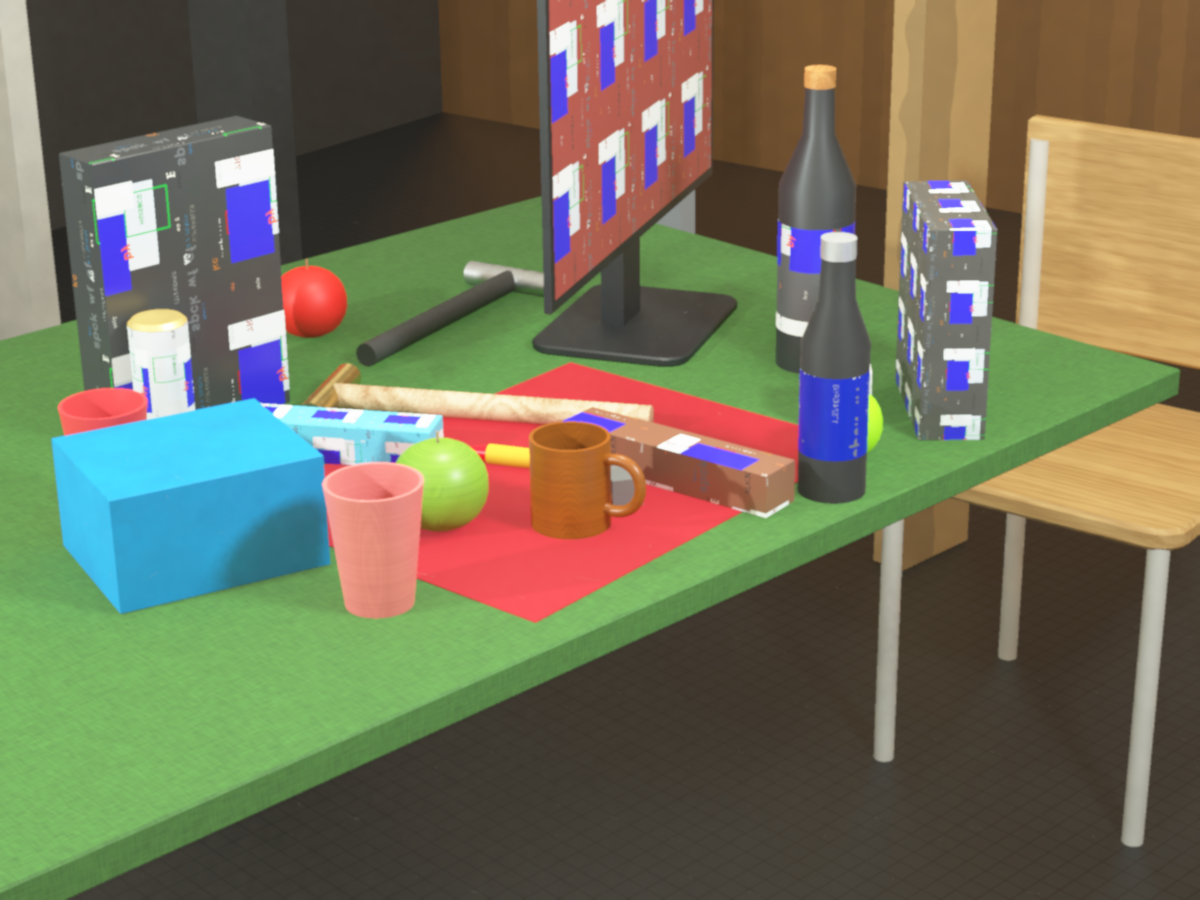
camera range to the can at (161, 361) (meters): 1.99
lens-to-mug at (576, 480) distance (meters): 1.84
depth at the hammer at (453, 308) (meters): 2.37
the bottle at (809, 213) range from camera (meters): 2.16
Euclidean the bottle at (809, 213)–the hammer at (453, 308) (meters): 0.42
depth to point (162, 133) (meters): 2.04
